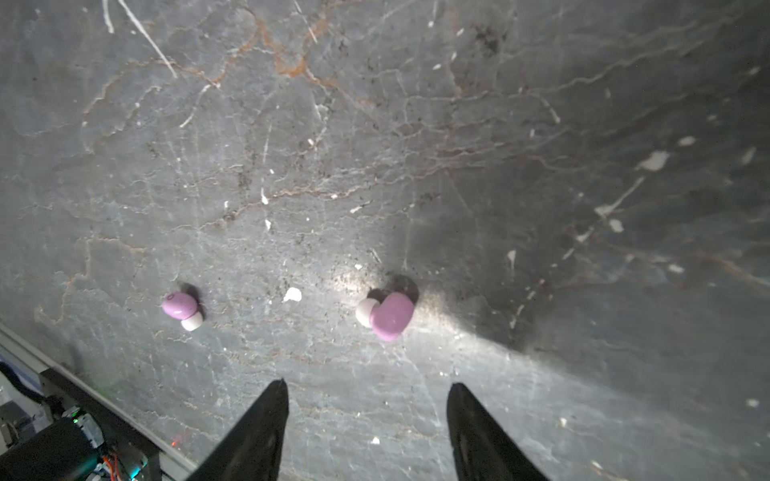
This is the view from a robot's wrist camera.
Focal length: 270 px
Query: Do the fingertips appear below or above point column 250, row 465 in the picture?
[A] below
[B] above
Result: B
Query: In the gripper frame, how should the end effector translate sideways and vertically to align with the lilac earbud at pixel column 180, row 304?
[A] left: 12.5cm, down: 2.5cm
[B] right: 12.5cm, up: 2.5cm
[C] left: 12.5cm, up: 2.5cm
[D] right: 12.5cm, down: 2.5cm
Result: A
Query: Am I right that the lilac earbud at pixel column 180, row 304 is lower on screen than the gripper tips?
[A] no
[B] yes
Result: A
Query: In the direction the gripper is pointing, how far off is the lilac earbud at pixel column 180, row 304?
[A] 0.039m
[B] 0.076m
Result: B
